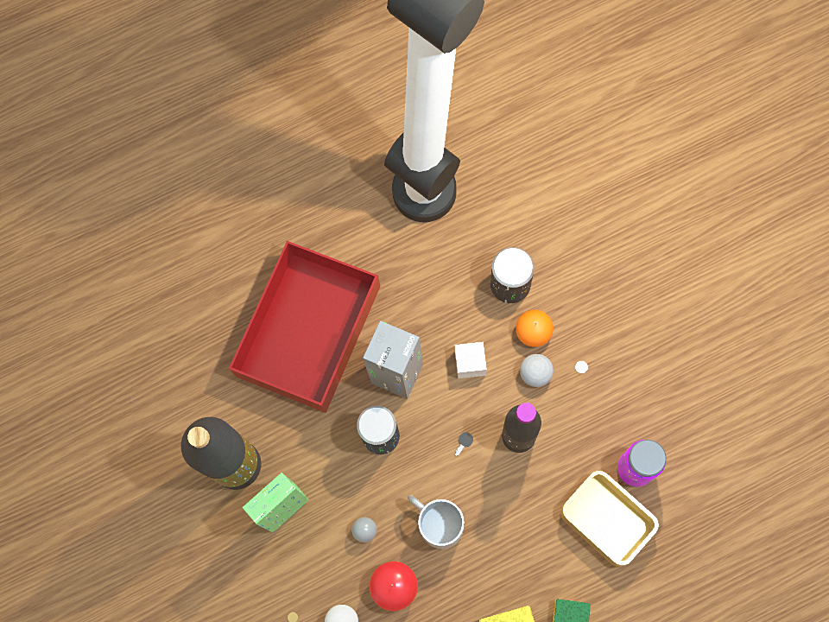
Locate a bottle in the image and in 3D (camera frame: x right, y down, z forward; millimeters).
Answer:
[521,428], at (172, 189, 1825)

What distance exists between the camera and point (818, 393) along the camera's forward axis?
199.8 cm

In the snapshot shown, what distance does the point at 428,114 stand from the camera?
176.4 centimetres

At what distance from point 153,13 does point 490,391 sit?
101.1cm

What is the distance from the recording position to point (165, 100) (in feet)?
7.210

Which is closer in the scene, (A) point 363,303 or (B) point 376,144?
(A) point 363,303

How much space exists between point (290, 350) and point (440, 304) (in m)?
0.285

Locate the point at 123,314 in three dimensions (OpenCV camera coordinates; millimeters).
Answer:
(-537, 7, 2085)

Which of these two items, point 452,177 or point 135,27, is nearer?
point 452,177

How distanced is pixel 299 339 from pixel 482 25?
2.356ft

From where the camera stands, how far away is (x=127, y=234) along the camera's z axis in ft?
6.977

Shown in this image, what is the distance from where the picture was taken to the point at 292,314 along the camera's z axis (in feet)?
6.790

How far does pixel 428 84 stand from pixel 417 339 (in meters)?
0.414

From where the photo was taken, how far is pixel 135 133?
7.157 ft

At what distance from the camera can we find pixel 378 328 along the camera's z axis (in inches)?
72.75

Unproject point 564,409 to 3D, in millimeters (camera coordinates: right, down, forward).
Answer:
(266, 174, 2007)

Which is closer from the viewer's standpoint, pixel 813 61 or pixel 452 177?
pixel 452 177

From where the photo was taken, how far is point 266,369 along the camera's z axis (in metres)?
2.044
